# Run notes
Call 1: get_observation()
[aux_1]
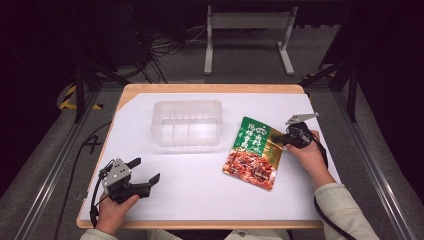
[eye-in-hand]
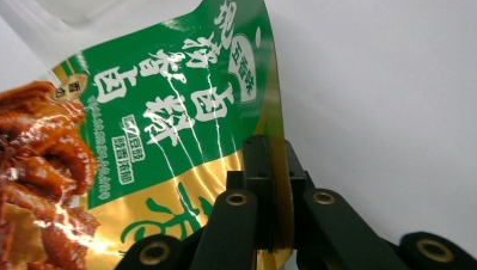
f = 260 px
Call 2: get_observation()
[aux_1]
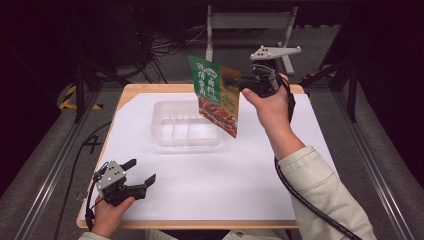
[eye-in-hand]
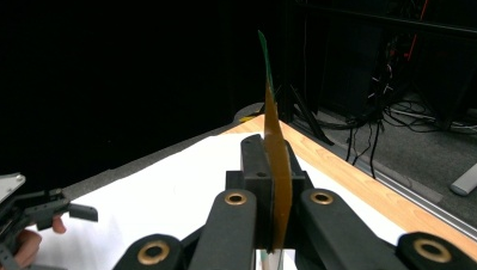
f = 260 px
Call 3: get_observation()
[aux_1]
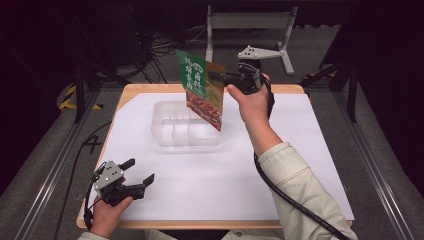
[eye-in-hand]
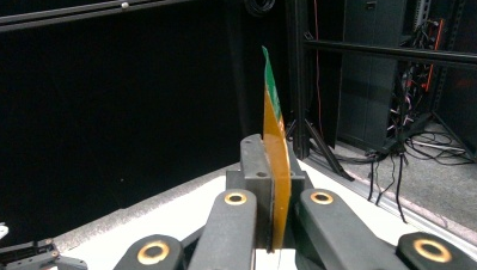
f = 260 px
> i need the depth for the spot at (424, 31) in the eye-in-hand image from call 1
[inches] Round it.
6 inches
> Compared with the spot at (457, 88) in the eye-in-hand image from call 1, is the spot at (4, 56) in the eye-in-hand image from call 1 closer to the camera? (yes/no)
no
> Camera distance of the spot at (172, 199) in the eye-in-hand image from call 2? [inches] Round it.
19 inches
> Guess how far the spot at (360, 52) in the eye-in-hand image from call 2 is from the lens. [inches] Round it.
59 inches
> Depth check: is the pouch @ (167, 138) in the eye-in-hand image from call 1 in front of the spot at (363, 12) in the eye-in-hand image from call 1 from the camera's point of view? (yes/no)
yes
